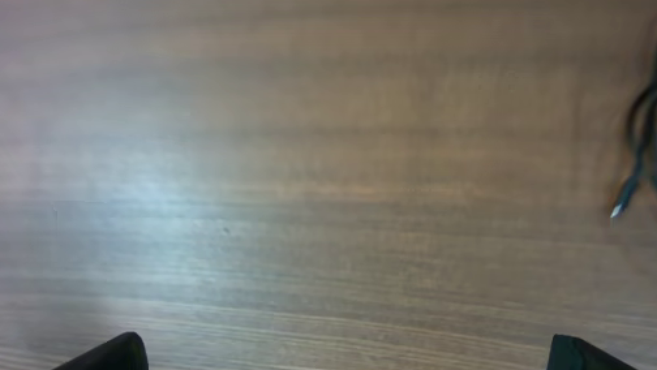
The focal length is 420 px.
> With pixel column 381, row 177 as zero, what's the depth of pixel column 181, row 102? Give it in cm. Number only.
5.5
> how far away is pixel column 214, row 183 from the camera in this shot
Give it in cm. Number only.
33.6
> Need depth of pixel column 204, row 249 from the camera. Give it in cm. Number only.
32.5
